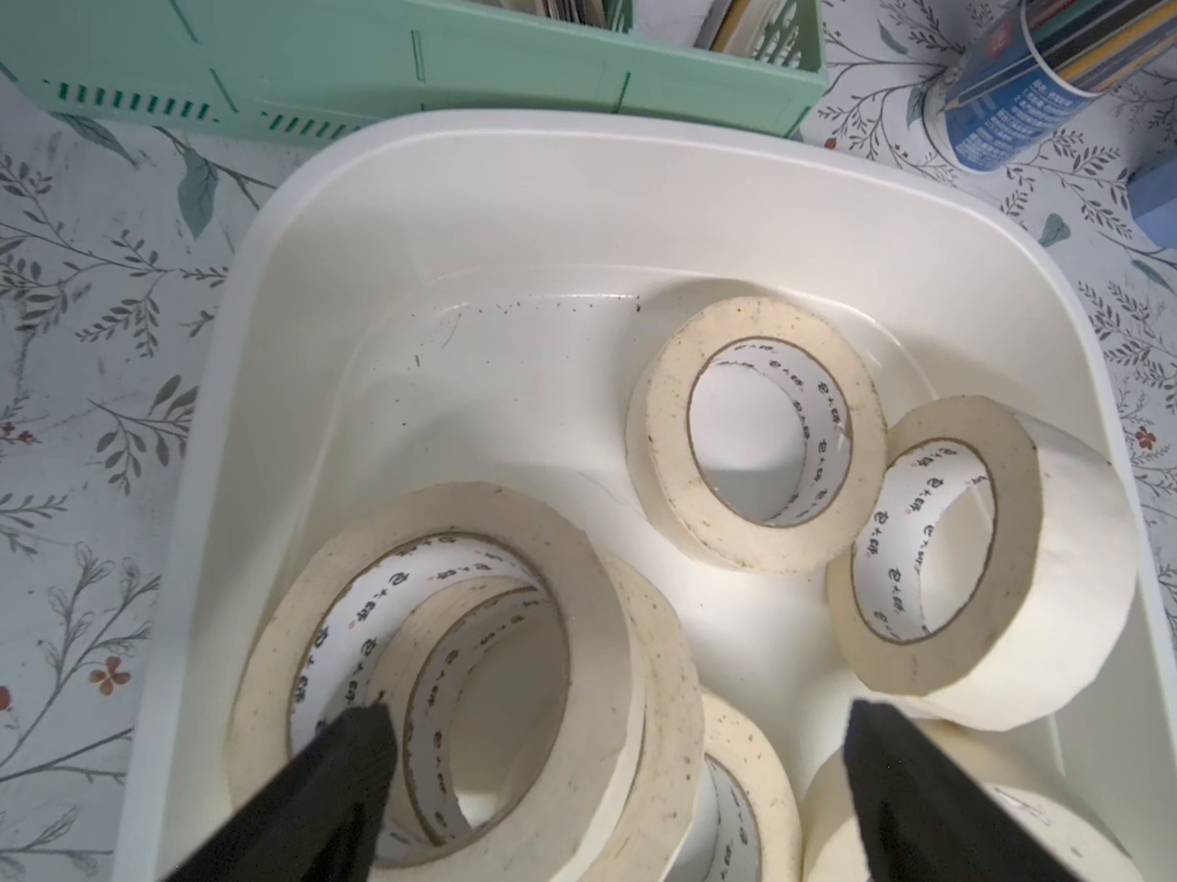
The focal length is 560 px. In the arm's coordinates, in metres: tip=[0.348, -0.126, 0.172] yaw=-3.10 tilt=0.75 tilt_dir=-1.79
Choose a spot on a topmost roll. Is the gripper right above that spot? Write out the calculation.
Topmost roll: at (604, 634)
Spot straight below the gripper: (561, 672)
Error right in the picture: about 0.012 m
Error up in the picture: about 0.008 m
Picture right, in the arm's axes = (cos(yaw), sin(yaw)) = (cos(-3.10), sin(-3.10)) = (-0.999, -0.042)
Picture up, in the arm's axes = (-sin(yaw), cos(yaw)) = (0.042, -0.999)
Move = error right * picture right + error up * picture up = 0.012 * (-0.999, -0.042) + 0.008 * (0.042, -0.999) = (-0.012, -0.008) m
Goal = tip + move = (0.348, -0.126) + (-0.012, -0.008) = (0.336, -0.134) m
Distance to move = sqrt((-0.012)^2 + (-0.008)^2) = 0.014 m
Lined up (within 0.02 m)? 0.014 < 0.02, so yes
